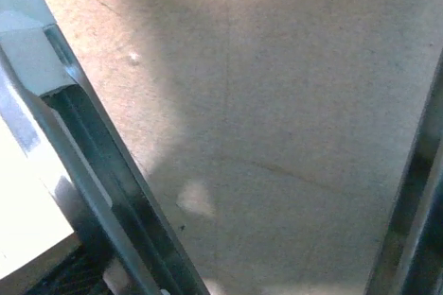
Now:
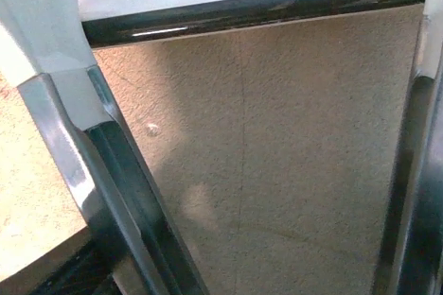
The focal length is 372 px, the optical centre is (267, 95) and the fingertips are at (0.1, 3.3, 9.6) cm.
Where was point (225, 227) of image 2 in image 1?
[207, 159]
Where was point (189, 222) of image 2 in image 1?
[171, 153]
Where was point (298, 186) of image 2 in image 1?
[283, 119]
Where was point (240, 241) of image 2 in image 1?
[222, 173]
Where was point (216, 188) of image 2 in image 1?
[198, 120]
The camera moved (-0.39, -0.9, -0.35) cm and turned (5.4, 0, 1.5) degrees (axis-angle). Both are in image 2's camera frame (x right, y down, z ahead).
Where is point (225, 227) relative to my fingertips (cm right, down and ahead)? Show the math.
Match in image 1: (207, 159)
Lens distortion: small
Corrected for the turn = (207, 159) rotated by (-5.4, 0, -1.5) degrees = (208, 197)
Disparity in y = 197 − 227 = -30 px
Pixels from centre = 197 − 95 = 102 px
Depth = (focal length × move down − pixels from centre × move ahead) / disparity = (372 × (-0.9) − 102 × (-0.35)) / (-30) = (-334.8 − (-35.7)) / (-30) = -299.1 / (-30) = 10.0 cm
Right of the camera = (x − centre x) × depth / focal length = (225 − 267) × 10.0 / 372 = -1.1 cm
Down from the camera = (y − centre y) × depth / focal length = (227 − 95) × 10.0 / 372 = 3.5 cm
From the fingertips = (right, down, depth) − fingertips = (-1.1, 3.5, 10.0) − (0.1, 3.3, 9.6) = (-1.2, 0.2, 0.4) cm
Between the fingers? yes
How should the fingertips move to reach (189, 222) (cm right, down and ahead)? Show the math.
Match in image 1: (171, 153)
Lens distortion: small
Corrected for the turn = (171, 153) rotated by (-5.4, 0, -1.5) degrees = (171, 192)
Disparity in y = 192 − 222 = -30 px
Pixels from centre = 192 − 95 = 97 px
Depth = (focal length × move down − pixels from centre × move ahead) / disparity = (372 × (-0.9) − 97 × (-0.35)) / (-30) = (-334.8 − (-33.95)) / (-30) = -300.85 / (-30) = 10.0 cm
Right of the camera = (x − centre x) × depth / focal length = (189 − 267) × 10.0 / 372 = -2.1 cm
Down from the camera = (y − centre y) × depth / focal length = (222 − 95) × 10.0 / 372 = 3.4 cm
From the fingertips = (right, down, depth) − fingertips = (-2.1, 3.4, 10.0) − (0.1, 3.3, 9.6) = (-2.2, 0.1, 0.4) cm
Between the fingers? maybe
